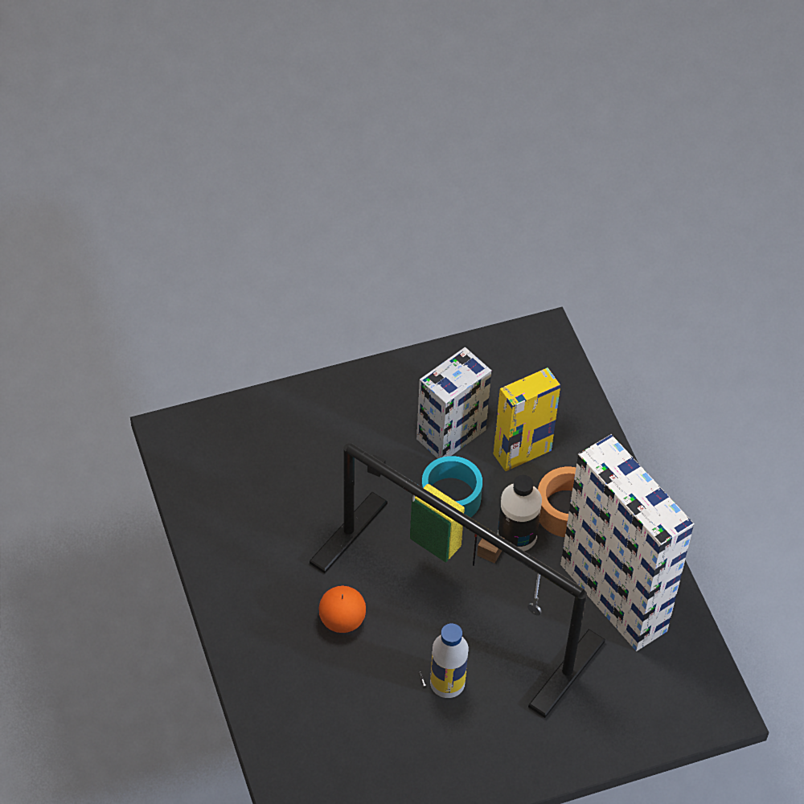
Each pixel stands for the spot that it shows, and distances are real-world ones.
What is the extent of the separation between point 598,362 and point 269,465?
3.994 ft

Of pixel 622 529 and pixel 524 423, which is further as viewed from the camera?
pixel 524 423

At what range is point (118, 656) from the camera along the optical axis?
3.949 m

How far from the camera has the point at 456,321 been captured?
14.549ft

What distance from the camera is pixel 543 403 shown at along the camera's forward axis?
127.89 inches

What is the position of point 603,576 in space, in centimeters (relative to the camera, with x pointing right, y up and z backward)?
(29.9, -26.0, -313.7)

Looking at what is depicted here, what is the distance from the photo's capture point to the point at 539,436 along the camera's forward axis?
10.901 ft

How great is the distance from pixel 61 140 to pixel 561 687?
2.133m

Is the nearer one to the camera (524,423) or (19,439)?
(524,423)

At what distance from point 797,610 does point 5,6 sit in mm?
2335

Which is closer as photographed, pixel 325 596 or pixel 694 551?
pixel 325 596

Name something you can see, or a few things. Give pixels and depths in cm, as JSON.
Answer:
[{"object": "box", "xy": [625, 542], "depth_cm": 301.5}]

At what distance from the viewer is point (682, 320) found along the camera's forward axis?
4.450m

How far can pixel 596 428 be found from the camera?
11.168ft

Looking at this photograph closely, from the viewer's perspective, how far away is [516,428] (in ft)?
10.712

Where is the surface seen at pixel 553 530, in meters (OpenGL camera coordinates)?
(0.235, -0.199, -3.276)

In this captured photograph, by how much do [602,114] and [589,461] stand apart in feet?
6.396

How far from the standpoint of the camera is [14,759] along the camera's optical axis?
3821 millimetres
